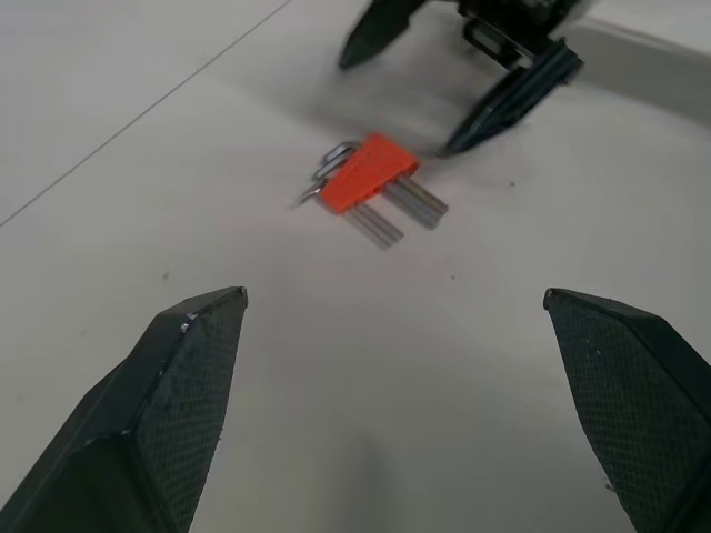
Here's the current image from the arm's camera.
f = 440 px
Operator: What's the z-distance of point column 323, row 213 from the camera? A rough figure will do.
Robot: 21 cm
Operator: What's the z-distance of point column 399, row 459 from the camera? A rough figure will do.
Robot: 14 cm
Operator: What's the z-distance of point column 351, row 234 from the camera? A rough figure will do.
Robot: 20 cm
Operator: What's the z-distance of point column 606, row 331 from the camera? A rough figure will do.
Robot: 8 cm
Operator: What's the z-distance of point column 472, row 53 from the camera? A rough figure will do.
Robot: 26 cm
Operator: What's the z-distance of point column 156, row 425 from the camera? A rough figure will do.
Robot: 6 cm
